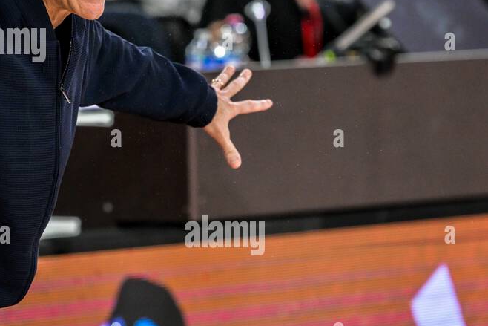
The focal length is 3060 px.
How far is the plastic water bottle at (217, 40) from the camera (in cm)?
914.1
